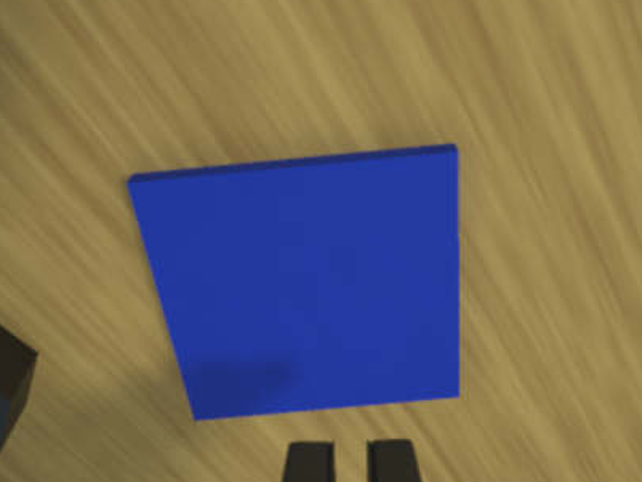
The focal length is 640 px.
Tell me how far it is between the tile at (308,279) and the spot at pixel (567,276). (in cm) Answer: 7.6 cm
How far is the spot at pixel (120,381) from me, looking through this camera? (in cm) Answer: 20.5 cm
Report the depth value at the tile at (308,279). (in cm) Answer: 17.8 cm
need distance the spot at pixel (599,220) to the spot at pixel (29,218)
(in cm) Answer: 15.5 cm
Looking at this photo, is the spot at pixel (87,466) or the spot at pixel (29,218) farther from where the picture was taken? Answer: the spot at pixel (87,466)
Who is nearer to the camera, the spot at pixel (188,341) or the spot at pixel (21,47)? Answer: the spot at pixel (21,47)
